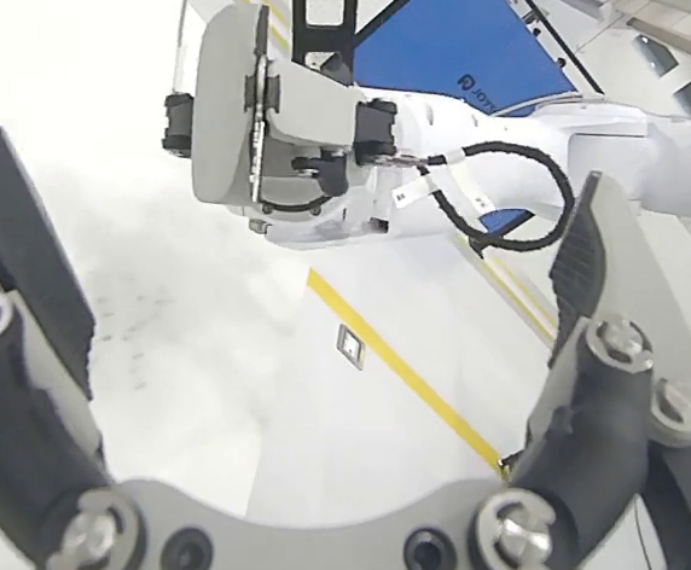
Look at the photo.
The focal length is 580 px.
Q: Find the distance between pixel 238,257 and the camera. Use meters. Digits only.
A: 0.505
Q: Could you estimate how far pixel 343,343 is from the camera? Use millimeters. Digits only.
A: 2092
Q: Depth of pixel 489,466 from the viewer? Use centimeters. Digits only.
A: 255.5
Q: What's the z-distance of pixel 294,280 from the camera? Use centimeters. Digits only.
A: 56.8
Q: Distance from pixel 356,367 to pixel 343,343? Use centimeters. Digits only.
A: 9.2
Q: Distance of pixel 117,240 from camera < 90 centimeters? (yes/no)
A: yes
